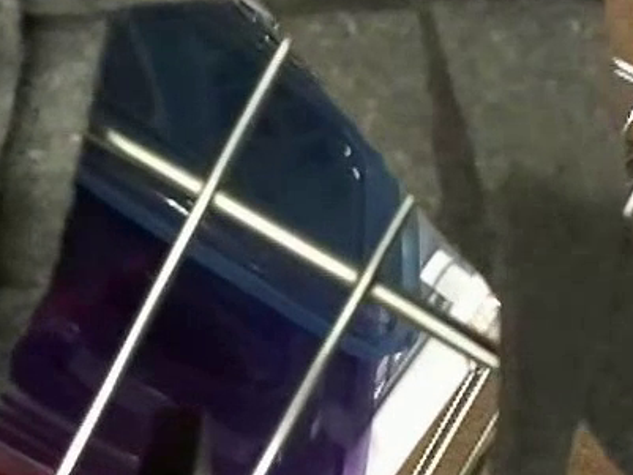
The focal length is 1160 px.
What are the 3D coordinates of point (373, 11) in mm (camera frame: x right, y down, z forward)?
(8, -33, 172)

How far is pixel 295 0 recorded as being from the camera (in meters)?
0.175

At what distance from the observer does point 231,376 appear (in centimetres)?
36.1

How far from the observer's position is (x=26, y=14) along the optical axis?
0.599ft

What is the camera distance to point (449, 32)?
0.164 meters

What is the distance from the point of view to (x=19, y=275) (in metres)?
0.186

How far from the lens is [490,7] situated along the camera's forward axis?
16.3 cm

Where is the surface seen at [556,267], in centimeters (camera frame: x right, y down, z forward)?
(3.4, 0.4, 16.4)

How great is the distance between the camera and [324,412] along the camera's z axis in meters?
0.370

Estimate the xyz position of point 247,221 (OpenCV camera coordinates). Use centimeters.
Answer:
(-1.2, -0.2, 19.7)

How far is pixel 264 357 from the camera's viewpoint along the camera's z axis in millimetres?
365

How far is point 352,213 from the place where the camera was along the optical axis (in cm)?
40.7
